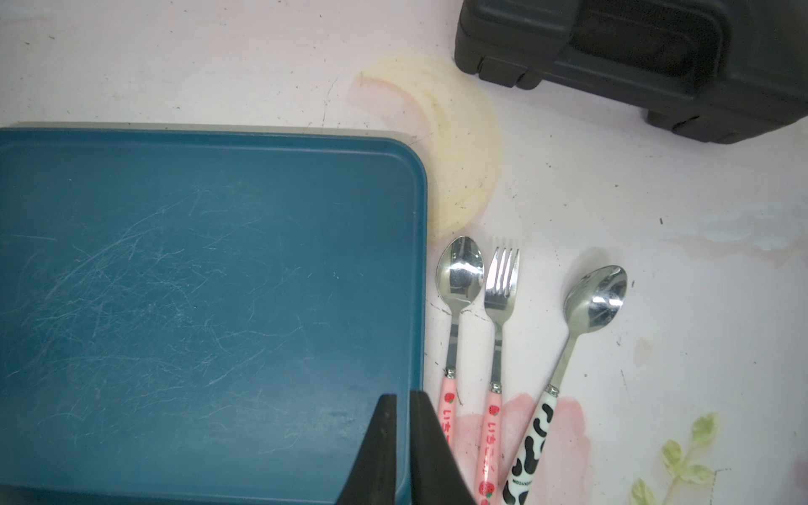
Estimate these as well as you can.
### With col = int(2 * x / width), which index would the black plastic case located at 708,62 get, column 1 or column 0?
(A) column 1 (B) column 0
(A)

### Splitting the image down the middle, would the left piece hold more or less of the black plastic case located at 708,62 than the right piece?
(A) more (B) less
(B)

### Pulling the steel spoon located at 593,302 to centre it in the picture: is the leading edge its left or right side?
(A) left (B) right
(A)

